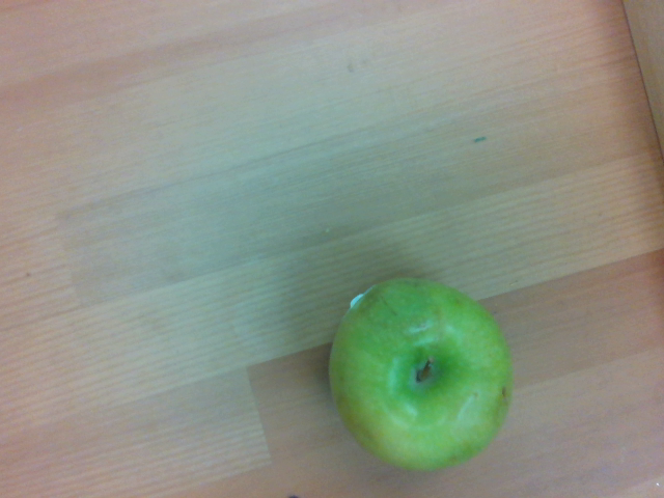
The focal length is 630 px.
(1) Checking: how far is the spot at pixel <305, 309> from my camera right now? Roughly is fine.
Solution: Roughly 11 inches.
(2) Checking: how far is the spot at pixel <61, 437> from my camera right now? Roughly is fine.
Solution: Roughly 11 inches.
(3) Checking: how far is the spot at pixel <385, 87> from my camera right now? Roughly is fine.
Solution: Roughly 11 inches.
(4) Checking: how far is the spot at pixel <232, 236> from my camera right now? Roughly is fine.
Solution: Roughly 11 inches.
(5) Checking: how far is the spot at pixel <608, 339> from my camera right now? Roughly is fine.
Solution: Roughly 11 inches.
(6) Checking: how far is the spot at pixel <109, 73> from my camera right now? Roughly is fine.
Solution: Roughly 11 inches.
